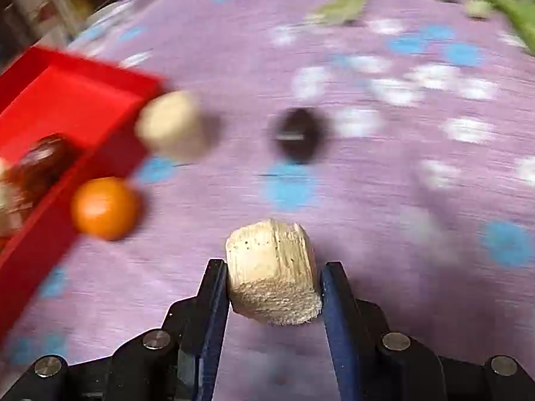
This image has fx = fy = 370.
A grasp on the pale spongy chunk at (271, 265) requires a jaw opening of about 2.7 centimetres.
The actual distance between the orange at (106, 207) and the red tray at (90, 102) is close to 13.9 centimetres.
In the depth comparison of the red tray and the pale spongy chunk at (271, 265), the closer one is the pale spongy chunk.
